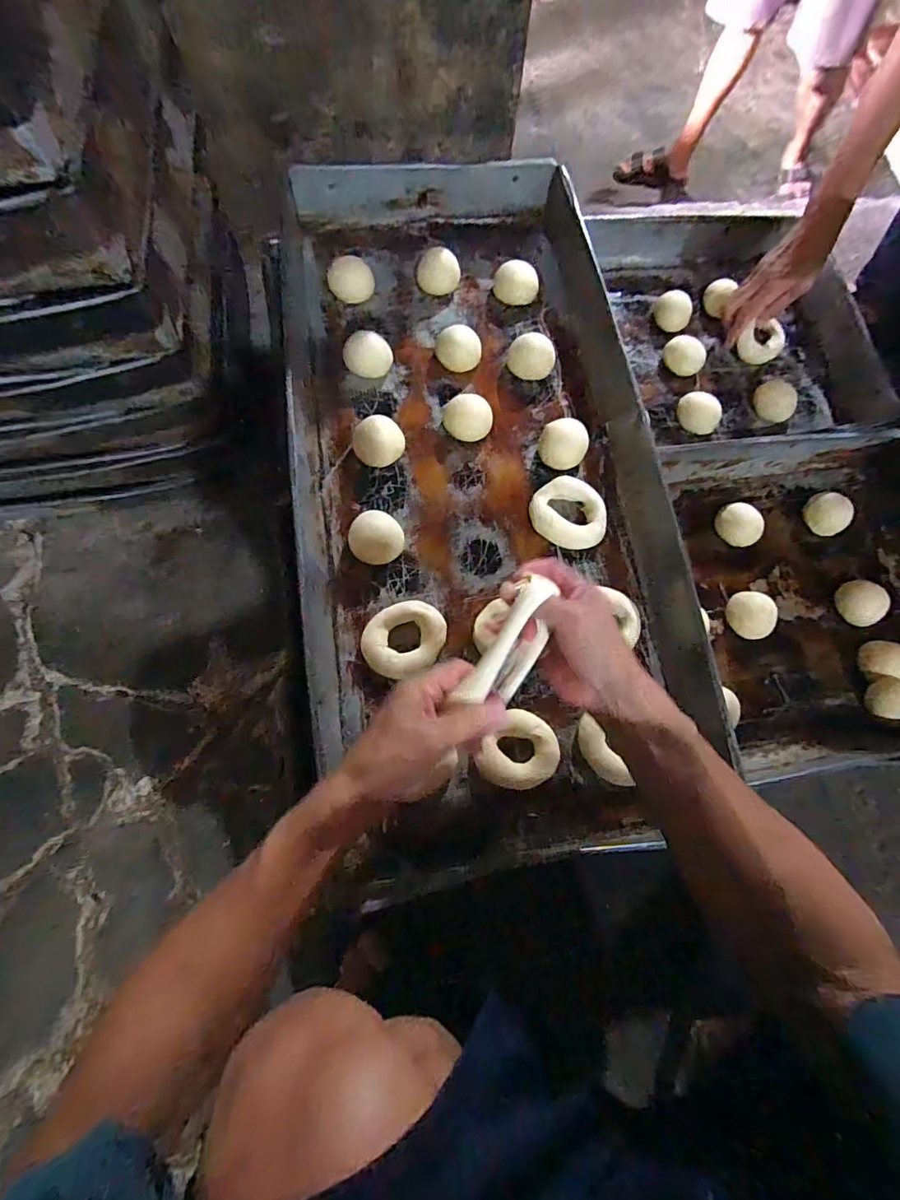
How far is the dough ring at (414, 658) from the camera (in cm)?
50.3
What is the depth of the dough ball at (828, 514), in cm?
65.3
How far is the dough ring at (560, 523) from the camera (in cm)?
54.8
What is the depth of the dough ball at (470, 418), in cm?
58.0
